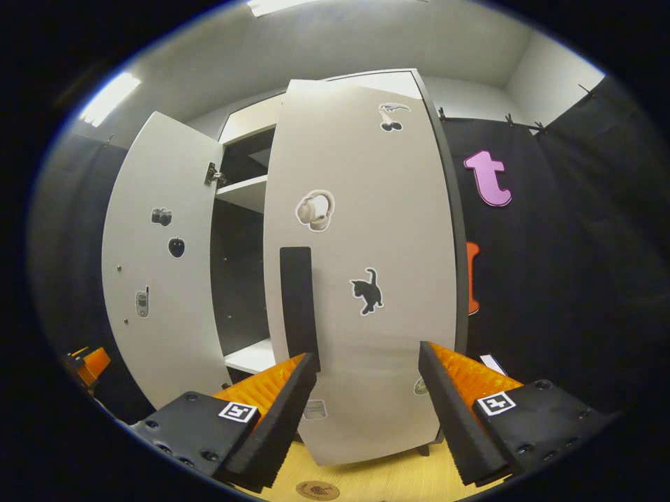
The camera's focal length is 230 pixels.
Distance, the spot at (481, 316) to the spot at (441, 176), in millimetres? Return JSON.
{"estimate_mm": 696}
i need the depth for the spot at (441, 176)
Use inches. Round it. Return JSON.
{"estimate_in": 12}
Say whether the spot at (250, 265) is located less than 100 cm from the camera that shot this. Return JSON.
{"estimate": true}
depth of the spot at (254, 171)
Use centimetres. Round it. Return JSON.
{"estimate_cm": 64}
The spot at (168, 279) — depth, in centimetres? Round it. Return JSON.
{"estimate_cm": 36}
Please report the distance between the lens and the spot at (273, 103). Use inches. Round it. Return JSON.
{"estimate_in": 18}
